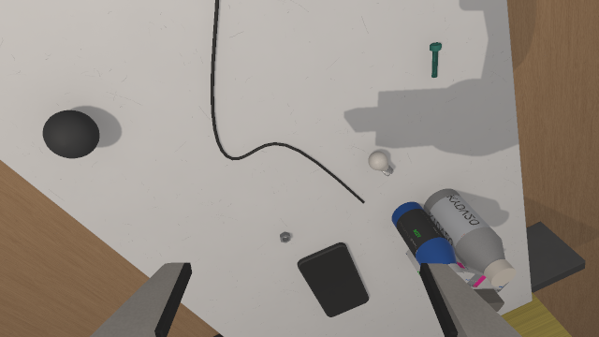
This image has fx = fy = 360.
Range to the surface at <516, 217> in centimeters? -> 56.2 cm.
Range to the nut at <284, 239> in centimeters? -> 47.5 cm.
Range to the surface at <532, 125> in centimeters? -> 142.0 cm.
